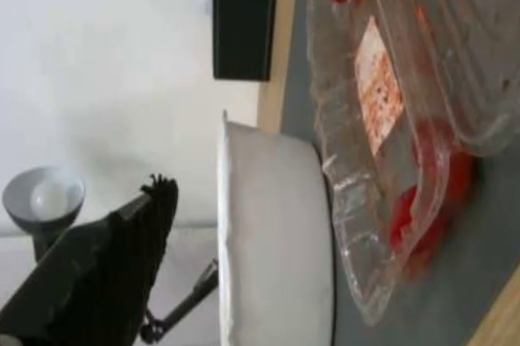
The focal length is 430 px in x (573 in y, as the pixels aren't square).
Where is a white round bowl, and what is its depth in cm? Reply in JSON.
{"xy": [274, 227], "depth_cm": 34.6}
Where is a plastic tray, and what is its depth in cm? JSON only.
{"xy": [491, 21], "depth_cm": 16.6}
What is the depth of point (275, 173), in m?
0.369
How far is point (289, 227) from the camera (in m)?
0.351
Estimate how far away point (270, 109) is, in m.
0.735
